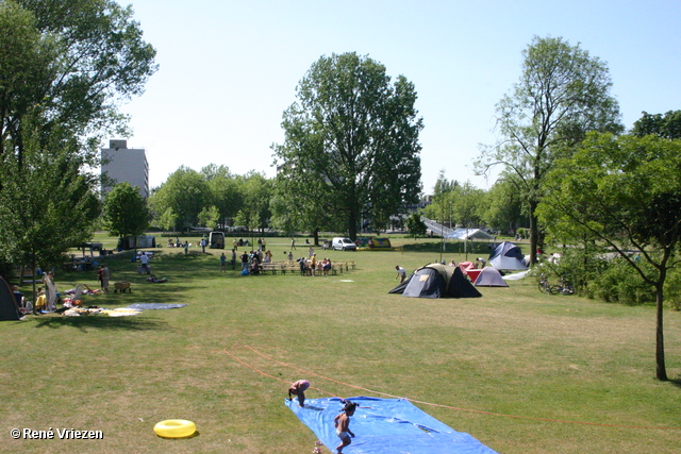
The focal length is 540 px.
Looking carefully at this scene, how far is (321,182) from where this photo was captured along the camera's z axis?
65500mm

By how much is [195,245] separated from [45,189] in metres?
58.7

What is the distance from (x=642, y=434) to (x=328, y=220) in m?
59.0

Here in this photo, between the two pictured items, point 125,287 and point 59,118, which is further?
point 59,118

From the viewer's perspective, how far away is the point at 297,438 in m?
8.09

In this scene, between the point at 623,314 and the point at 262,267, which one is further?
the point at 262,267

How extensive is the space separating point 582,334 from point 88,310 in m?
16.1

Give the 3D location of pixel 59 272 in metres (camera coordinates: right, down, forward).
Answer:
(-18.00, 2.93, 34.53)

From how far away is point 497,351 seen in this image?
13.9 m

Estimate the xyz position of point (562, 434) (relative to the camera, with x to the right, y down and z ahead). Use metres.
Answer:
(3.45, 3.23, 8.41)

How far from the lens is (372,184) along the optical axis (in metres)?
66.2

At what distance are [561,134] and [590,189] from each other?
99.8ft

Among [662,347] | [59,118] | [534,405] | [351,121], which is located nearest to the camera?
[534,405]

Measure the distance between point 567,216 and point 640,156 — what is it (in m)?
2.09

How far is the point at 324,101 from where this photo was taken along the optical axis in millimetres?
64688

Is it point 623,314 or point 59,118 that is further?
point 59,118

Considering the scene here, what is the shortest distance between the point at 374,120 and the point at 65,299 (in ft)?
164

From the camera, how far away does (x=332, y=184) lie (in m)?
65.6

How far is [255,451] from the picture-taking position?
7.47 meters

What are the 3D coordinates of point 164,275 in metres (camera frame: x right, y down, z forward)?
(-11.02, 3.06, 33.78)

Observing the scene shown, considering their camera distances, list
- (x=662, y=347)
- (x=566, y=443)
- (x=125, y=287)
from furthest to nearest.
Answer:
(x=125, y=287) → (x=662, y=347) → (x=566, y=443)

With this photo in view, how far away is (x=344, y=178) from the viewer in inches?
2557

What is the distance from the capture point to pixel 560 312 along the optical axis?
2102 centimetres
